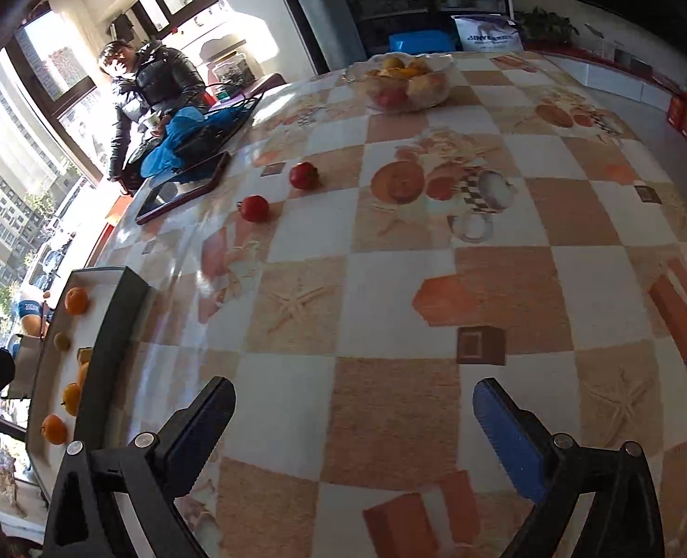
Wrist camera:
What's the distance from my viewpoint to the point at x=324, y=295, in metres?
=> 0.169 m
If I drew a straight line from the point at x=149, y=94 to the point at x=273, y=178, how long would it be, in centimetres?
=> 131.7 cm
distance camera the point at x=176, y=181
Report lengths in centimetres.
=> 33.8 cm
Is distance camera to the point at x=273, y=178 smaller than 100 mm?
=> no
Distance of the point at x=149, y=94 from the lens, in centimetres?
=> 90.8 cm
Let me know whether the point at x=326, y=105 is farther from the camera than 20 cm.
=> yes
